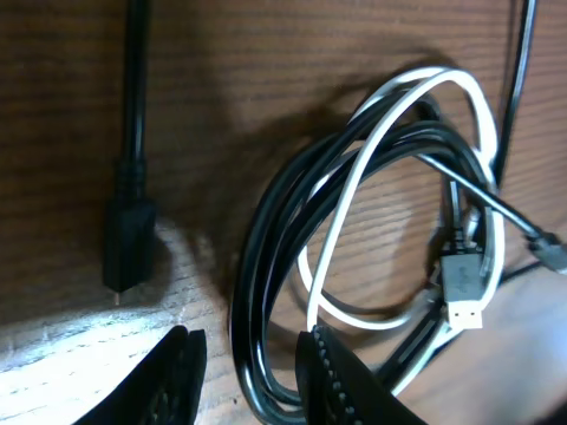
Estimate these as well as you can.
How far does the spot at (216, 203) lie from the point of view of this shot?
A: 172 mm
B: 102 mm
B: 102 mm
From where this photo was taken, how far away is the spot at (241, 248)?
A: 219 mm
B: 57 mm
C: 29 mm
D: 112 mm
D: 112 mm
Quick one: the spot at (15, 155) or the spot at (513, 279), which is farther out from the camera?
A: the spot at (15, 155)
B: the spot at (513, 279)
B: the spot at (513, 279)
